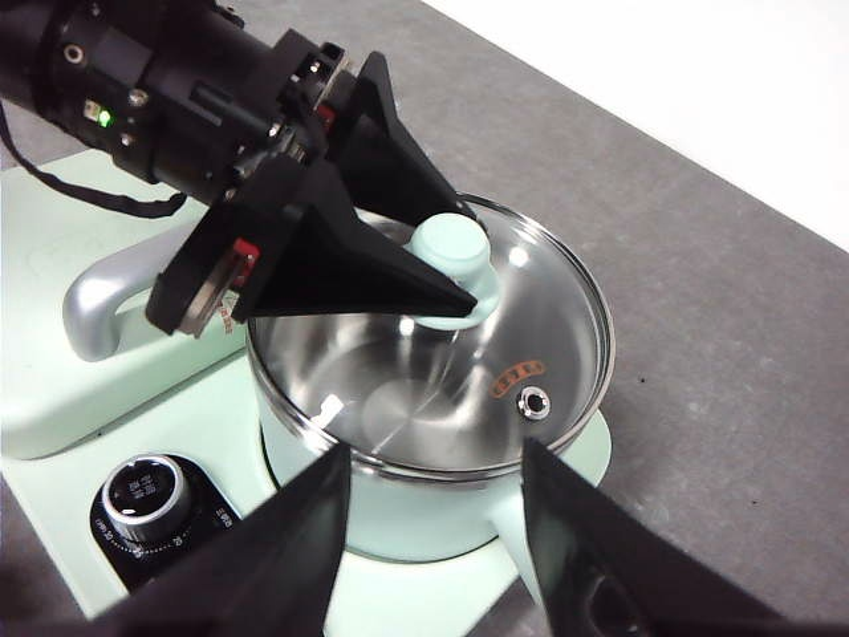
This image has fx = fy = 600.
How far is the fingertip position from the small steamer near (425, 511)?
About 11.5 centimeters

